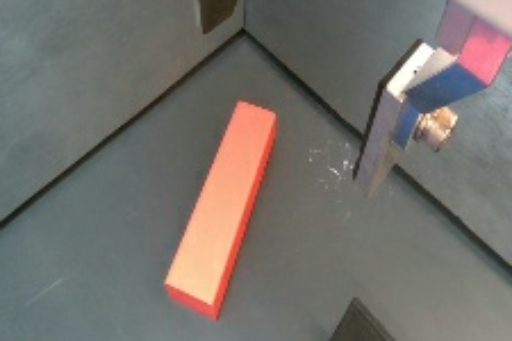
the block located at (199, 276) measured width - 0.043 m
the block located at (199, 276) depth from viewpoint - 0.267 m
